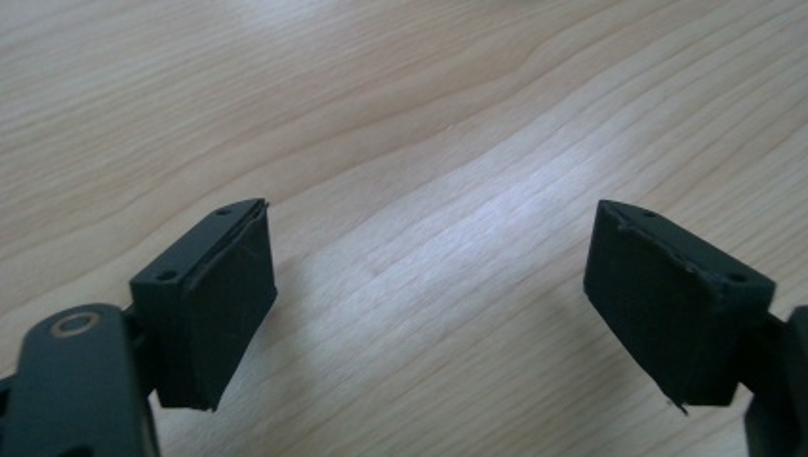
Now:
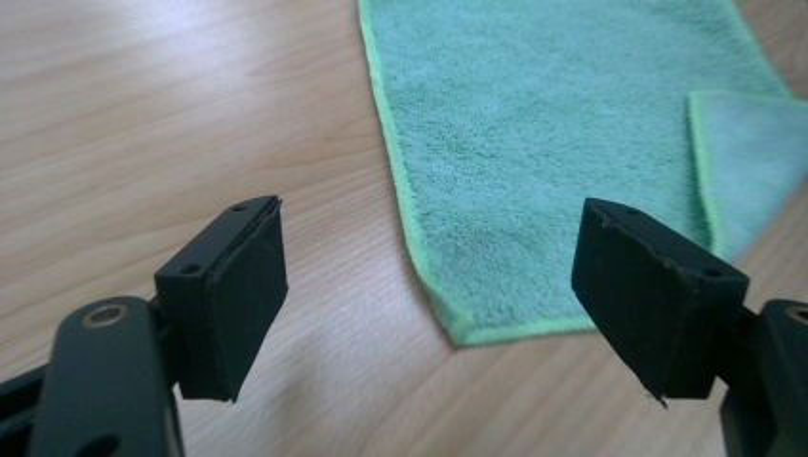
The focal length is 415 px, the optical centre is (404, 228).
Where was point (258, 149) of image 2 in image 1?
out of view
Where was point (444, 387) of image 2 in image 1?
[601, 26]
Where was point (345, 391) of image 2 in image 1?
[515, 19]
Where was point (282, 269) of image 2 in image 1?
on the gripper
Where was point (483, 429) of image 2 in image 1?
[636, 54]
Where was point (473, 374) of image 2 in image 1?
[627, 21]
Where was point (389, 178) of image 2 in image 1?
out of view
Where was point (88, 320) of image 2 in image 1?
on the gripper
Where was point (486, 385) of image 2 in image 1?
[639, 29]
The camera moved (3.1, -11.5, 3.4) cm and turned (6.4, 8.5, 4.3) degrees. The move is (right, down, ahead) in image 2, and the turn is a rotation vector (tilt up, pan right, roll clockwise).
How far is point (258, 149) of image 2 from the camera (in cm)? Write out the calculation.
Match in image 1: out of view, so can't triangulate
Depth by eye ≈ 17.7 cm
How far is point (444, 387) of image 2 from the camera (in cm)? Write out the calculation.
Match in image 1: (601, 26)
Lens distortion: small
Without the rotation = (601, 26) rotated by (-6.4, -8.5, -4.3) degrees = (511, 79)
Shift in y = 79 − 387 = -308 px
Pixels from centre = 79 − 228 = -149 px
Depth = (focal length × move down − pixels from centre × move ahead) ÷ shift = (415 × (-11.5) − (-149) × 3.4) ÷ (-308) = (-4772.5 − (-506.6)) ÷ (-308) = -4265.9 ÷ (-308) = 13.9 cm
